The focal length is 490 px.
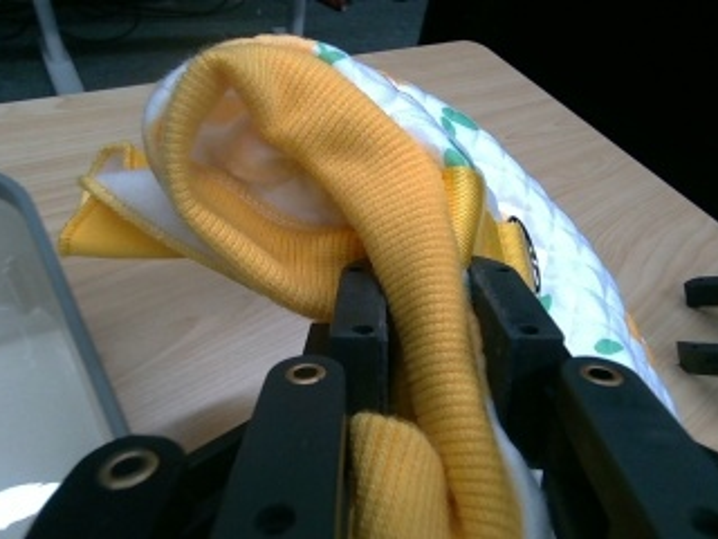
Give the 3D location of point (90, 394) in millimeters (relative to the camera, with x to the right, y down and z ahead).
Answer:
(-128, 60, 237)

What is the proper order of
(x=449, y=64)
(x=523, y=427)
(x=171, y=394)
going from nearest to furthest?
(x=523, y=427), (x=171, y=394), (x=449, y=64)

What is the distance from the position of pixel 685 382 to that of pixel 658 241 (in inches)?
5.64

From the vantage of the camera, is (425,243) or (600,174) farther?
(600,174)

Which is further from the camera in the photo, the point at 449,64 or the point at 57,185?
the point at 449,64

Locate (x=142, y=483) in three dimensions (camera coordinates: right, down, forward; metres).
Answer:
(-0.024, 0.024, 0.055)

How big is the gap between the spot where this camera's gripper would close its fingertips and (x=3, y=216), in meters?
0.20

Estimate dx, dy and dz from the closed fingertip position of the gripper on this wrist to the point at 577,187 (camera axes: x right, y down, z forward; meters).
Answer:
(0.187, -0.083, 0.325)

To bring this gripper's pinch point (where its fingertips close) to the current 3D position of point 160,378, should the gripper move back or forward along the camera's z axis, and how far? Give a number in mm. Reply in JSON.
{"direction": "forward", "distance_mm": 142}

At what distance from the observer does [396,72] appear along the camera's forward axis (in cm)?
50.4

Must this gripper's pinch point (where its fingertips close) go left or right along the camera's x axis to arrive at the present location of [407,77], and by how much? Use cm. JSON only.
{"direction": "right", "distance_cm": 3.6}

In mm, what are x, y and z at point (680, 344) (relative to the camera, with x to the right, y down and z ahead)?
(214, 50, 314)

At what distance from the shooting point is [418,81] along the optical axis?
50.2 cm

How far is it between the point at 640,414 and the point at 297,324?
24.3 cm

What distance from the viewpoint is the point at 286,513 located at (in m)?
0.05

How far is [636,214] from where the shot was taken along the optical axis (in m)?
0.43

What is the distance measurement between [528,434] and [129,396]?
225mm

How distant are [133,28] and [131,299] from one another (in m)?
1.73

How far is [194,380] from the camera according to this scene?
258 mm

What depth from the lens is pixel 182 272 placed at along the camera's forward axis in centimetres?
30.0

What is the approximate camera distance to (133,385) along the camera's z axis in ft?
0.82

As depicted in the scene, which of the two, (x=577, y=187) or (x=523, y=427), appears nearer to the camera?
(x=523, y=427)

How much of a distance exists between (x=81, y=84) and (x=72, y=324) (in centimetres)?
152.8

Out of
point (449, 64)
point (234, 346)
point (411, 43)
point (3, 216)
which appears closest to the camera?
point (3, 216)

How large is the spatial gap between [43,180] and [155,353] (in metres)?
0.16

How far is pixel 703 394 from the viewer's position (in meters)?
0.31

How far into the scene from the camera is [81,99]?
384mm
